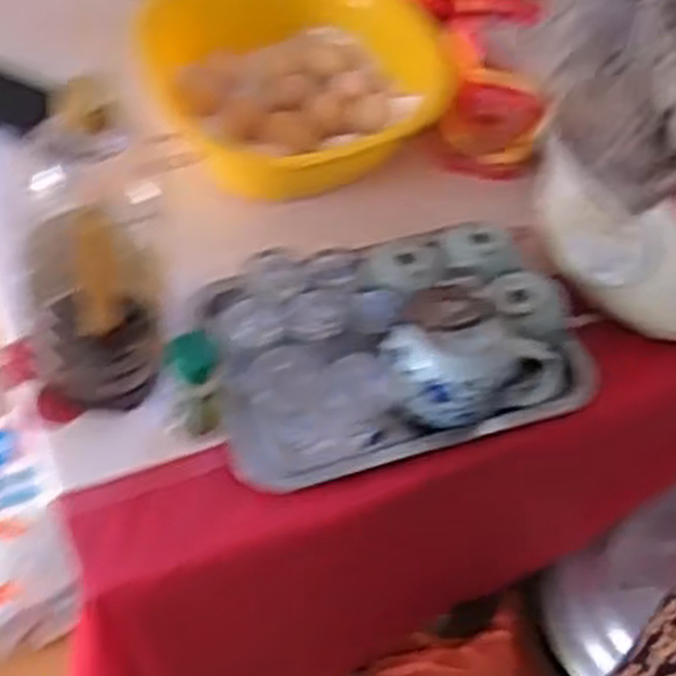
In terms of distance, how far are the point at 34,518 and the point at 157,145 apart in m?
0.358

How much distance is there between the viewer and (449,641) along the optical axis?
3.694 feet

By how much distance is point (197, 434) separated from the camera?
788mm

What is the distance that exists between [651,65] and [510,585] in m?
0.761

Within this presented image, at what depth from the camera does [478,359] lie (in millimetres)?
775

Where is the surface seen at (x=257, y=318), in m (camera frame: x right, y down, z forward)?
(-0.063, -0.015, 0.797)

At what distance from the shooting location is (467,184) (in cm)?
99.1

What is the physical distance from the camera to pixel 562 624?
1131 millimetres

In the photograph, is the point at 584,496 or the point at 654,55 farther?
the point at 584,496

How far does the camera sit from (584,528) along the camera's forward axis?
107.6 centimetres

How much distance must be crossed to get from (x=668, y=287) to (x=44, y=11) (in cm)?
67.5

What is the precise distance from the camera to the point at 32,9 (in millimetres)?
1049

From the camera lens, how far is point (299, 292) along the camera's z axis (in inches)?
32.19

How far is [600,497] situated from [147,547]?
1.628 ft

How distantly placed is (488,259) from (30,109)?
1.581 feet

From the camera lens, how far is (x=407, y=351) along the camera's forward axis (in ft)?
2.614

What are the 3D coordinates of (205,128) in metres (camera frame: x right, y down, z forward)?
(-0.129, -0.204, 0.995)

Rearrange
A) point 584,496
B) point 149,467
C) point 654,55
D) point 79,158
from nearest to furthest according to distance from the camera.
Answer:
point 654,55
point 79,158
point 149,467
point 584,496

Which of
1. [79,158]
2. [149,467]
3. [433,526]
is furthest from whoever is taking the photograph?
[433,526]

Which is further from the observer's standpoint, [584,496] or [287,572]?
[584,496]

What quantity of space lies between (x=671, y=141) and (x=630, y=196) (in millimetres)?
32

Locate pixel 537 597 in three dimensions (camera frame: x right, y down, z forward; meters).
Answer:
(0.217, 0.285, 1.144)
